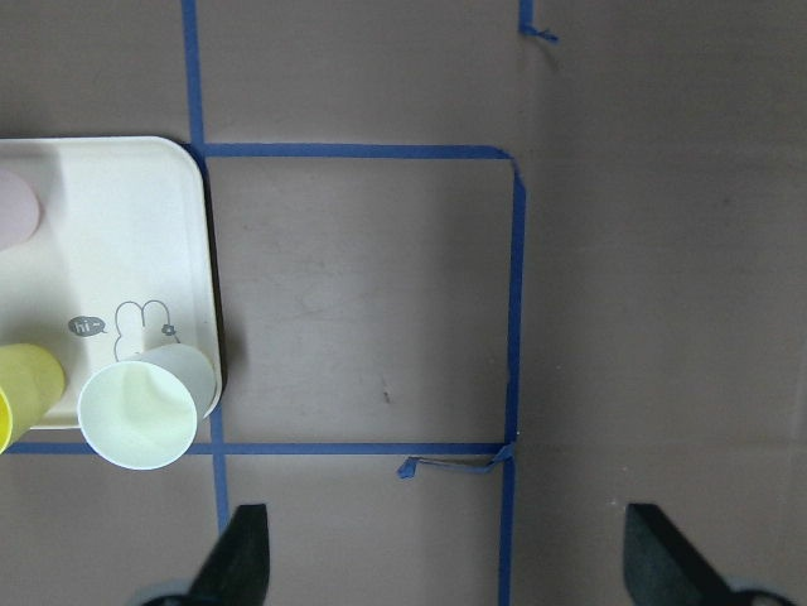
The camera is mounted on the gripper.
### Would a leftward move of the gripper carry it toward the tray located at [110, 283]?
Yes.

### From the camera's view, is the cup to the right of my hand?
No.

### is the tray located at [110, 283] down or up from the cup in the photo? one word answer
Up.

